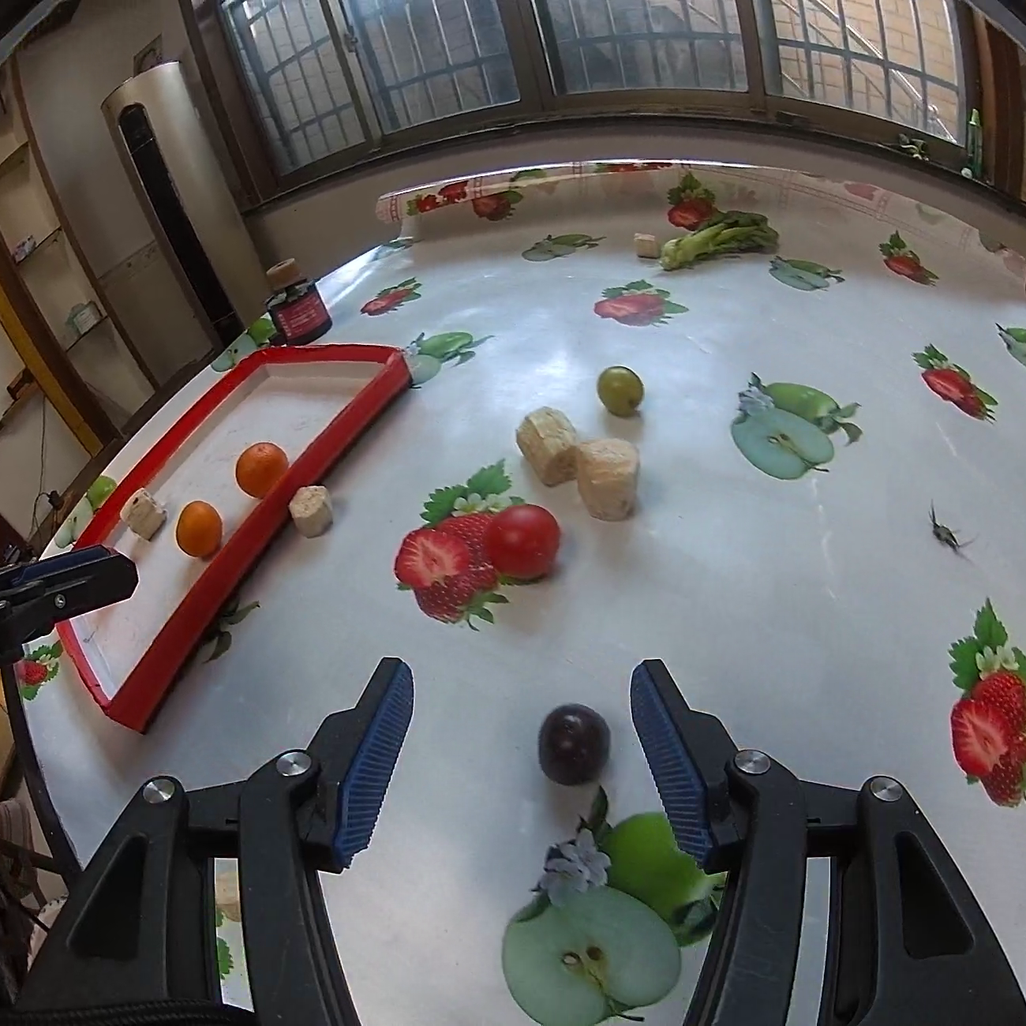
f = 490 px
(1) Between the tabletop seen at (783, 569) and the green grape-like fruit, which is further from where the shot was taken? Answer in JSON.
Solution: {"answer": "green grape-like fruit"}
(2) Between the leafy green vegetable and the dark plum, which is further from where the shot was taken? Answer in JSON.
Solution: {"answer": "leafy green vegetable"}
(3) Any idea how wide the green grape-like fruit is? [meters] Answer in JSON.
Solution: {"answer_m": 0.027}
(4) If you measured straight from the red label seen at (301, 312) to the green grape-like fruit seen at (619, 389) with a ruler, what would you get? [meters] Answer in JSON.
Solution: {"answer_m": 0.356}
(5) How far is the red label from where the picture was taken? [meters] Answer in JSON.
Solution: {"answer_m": 0.419}
